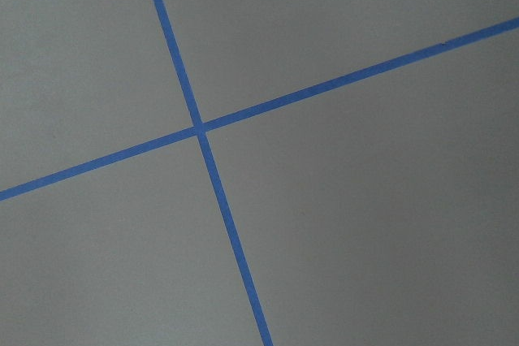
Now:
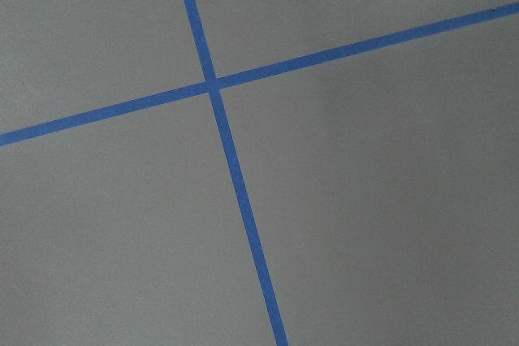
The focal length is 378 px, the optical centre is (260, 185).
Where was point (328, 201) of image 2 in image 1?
[300, 220]
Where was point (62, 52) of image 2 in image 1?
[81, 110]
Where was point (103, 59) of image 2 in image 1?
[112, 113]
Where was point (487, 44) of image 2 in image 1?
[437, 77]
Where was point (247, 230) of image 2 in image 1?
[233, 246]
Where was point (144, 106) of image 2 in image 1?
[146, 149]
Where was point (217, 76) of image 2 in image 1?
[203, 121]
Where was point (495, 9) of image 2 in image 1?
[443, 45]
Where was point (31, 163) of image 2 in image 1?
[63, 199]
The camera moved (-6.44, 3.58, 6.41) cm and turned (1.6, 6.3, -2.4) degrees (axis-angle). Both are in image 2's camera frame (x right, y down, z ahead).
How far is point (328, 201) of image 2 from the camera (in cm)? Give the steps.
Same point in image 1: (300, 220)
Lens distortion: small
Without the rotation = (300, 220) rotated by (-1.6, -6.3, 2.4) degrees = (257, 231)
Disparity in x = 257 − 328 = -71 px
Pixels from centre = 257 − 260 = -3 px
Depth = (focal length × move right − pixels from centre × move ahead) ÷ disparity = (378 × (-6.44) − (-3) × 6.41) ÷ (-71) = (-2434.32 − (-19.23)) ÷ (-71) = -2415.09 ÷ (-71) = 34.0 cm
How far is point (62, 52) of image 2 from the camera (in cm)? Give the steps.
Same point in image 1: (81, 110)
Lens distortion: small
Without the rotation = (81, 110) rotated by (-1.6, -6.3, 2.4) degrees = (32, 108)
Disparity in y = 108 − 52 = 56 px
Pixels from centre = 108 − 185 = -77 px
Depth = (focal length × move down − pixels from centre × move ahead) ÷ disparity = (378 × 3.58 − (-77) × 6.41) ÷ 56 = (1353.24 − (-493.57)) ÷ 56 = 1846.81 ÷ 56 = 33.0 cm
